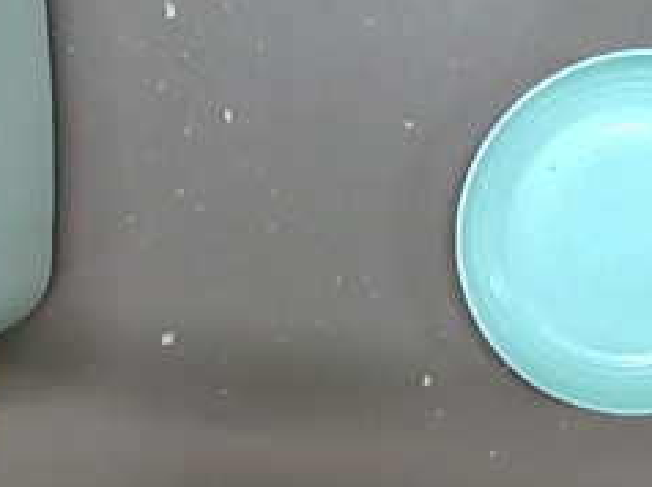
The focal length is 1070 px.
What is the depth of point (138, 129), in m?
0.594
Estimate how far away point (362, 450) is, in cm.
61.8
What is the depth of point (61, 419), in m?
0.624
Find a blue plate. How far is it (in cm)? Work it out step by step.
Pixel: (639, 222)
Edge pixels: (642, 50), (642, 411)
Apparent size = 411 - 50 = 361 px
Real size ≈ 19.7 cm
Depth = focal length * real size / apparent size = 1070 * 19.7 / 361 = 58.4 cm
